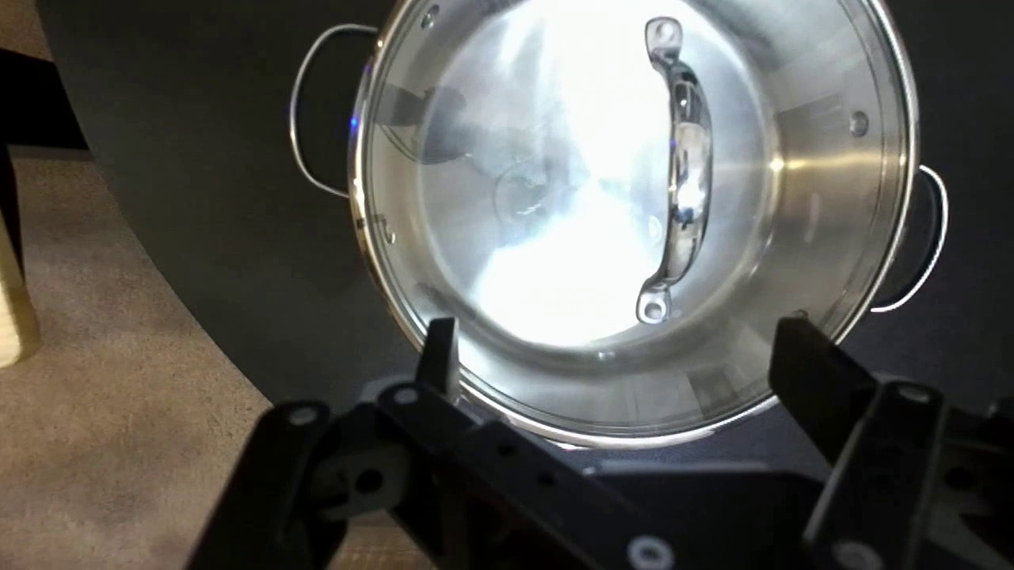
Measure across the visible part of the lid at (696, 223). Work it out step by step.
Real span ≈ 24.2 cm
Opposite edges: (359, 223), (897, 223)
Span in pixels = 897 − 359 = 538 px
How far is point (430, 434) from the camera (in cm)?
10.2
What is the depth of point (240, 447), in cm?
117.5
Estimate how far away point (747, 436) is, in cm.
40.5
